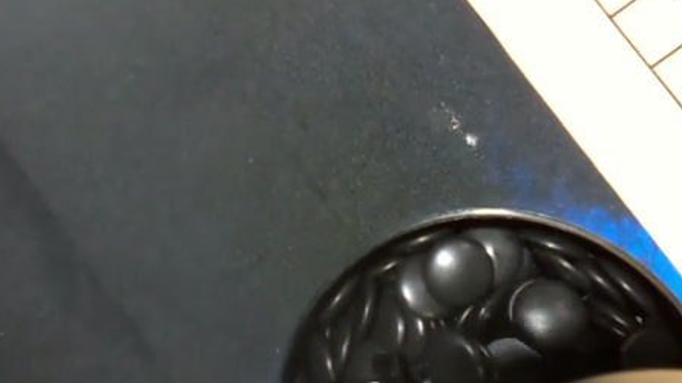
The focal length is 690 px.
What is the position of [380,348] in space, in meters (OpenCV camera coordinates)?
(0.012, 0.049, 0.214)

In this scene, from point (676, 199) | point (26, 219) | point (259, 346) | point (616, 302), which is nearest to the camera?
point (616, 302)

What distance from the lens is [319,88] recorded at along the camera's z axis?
0.264 m

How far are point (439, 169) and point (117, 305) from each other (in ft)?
0.450

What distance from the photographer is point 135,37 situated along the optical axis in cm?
27.9

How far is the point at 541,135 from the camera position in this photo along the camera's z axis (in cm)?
24.8

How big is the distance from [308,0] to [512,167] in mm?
100

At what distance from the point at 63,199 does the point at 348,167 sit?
0.117 m

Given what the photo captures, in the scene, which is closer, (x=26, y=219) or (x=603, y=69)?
(x=603, y=69)

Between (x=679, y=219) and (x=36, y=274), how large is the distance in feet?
0.805

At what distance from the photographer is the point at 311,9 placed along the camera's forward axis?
0.266 metres

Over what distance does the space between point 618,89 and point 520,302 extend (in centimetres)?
9.0

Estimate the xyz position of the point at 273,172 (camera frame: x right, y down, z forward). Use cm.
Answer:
(-2.6, -0.7, 26.6)

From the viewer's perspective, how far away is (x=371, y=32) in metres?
0.261

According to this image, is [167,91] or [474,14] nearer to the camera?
[474,14]

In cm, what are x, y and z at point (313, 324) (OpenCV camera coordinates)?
(-0.9, 4.1, 21.6)

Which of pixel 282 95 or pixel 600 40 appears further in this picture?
pixel 282 95

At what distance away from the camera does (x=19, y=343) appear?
0.929 ft

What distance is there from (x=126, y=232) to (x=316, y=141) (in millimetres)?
84

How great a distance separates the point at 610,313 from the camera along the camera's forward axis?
7.74 inches

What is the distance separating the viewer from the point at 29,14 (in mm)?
289

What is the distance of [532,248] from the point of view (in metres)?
0.205

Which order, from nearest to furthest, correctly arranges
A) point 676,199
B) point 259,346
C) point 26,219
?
point 676,199, point 259,346, point 26,219
